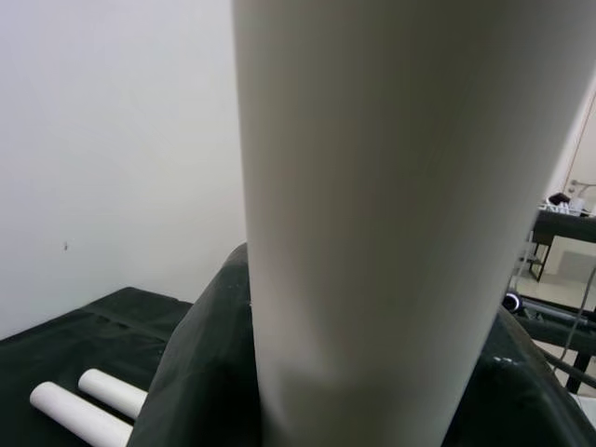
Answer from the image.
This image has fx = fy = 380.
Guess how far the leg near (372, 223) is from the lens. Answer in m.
0.055m
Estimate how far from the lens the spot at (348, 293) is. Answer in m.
0.060m
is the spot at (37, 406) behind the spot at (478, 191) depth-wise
Yes
